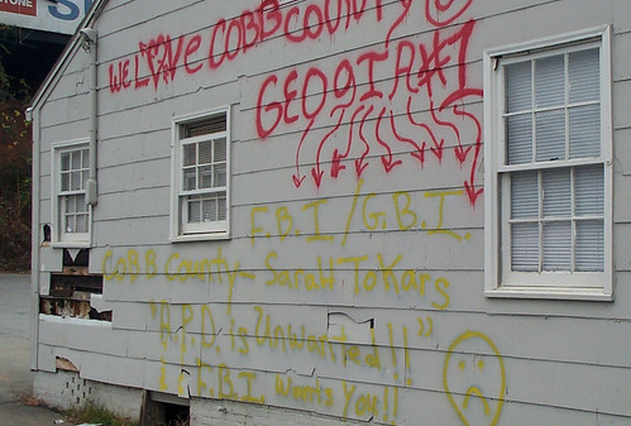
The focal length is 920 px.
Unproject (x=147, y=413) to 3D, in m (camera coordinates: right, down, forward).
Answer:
(-1.69, 2.03, 9.42)

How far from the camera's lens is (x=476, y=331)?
6.15 m

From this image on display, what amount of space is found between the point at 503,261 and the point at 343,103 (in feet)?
6.53

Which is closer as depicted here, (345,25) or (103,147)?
(345,25)

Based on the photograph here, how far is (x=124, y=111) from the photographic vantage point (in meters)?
9.87

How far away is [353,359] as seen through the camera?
709cm

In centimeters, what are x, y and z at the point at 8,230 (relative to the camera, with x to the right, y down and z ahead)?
(-957, 55, 2934)

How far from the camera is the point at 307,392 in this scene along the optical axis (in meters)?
7.50

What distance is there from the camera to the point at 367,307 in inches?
275

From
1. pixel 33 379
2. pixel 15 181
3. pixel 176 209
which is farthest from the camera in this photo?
pixel 15 181

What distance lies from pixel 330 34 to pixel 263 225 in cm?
175

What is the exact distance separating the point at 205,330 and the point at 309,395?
60.8 inches

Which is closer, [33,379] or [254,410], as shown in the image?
[254,410]

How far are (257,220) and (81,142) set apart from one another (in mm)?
3453

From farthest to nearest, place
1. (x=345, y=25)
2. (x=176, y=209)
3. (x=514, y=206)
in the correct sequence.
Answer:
(x=176, y=209)
(x=345, y=25)
(x=514, y=206)

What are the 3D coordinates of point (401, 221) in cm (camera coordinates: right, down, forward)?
(63, 7, 672)

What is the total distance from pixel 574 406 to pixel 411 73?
2641 mm

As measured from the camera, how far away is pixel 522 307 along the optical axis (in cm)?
584

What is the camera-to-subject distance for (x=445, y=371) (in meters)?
6.36

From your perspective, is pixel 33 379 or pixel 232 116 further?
pixel 33 379

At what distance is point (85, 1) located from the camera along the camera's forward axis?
3111cm

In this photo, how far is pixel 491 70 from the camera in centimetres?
607

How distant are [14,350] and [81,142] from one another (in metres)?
5.83
